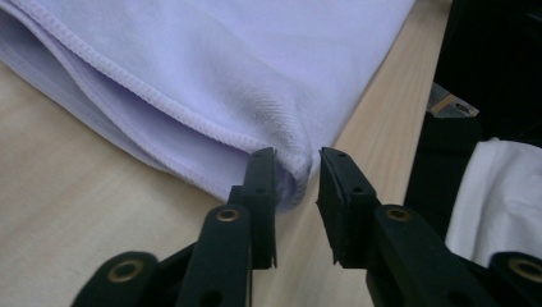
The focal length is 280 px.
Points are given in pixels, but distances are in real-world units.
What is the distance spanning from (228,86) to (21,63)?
9.7 centimetres

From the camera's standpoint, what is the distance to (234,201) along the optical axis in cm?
8.1

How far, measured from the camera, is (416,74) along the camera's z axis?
0.274m

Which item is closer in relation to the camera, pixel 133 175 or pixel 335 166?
pixel 335 166

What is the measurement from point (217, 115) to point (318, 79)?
0.081m

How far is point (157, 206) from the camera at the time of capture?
13.4cm

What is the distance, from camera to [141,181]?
0.451ft

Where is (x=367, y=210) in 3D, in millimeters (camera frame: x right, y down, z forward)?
(26, 15, 75)

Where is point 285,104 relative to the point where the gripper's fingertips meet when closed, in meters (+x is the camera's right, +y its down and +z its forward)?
(-0.003, -0.030, 0.015)

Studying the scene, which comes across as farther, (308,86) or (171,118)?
(308,86)

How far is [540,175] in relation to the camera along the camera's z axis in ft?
0.912

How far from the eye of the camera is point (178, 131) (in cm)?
12.6

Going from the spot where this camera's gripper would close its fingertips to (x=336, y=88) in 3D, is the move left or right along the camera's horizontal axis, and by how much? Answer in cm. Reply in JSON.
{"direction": "right", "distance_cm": 3.4}

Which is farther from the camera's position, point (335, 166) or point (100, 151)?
point (100, 151)

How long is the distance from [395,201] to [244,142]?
0.414 feet

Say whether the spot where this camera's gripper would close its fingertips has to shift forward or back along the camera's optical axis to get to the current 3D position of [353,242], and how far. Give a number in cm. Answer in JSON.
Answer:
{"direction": "back", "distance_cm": 3.6}

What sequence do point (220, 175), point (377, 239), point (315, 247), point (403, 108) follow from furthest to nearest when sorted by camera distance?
point (403, 108) → point (315, 247) → point (220, 175) → point (377, 239)

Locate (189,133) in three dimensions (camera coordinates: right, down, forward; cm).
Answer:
(-3.7, -0.9, 12.8)

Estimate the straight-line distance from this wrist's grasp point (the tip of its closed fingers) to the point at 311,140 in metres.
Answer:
0.035

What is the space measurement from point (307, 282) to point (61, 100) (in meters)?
0.146

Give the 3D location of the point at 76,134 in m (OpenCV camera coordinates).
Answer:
(-0.096, -0.009, 0.135)

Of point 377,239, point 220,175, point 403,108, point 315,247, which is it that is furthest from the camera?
point 403,108

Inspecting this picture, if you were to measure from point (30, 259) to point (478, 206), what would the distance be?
311mm

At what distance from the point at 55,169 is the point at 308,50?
162 millimetres

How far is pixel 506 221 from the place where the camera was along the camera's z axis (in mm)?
227

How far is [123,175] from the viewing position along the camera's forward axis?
0.446ft

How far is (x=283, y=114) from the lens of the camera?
4.87 inches
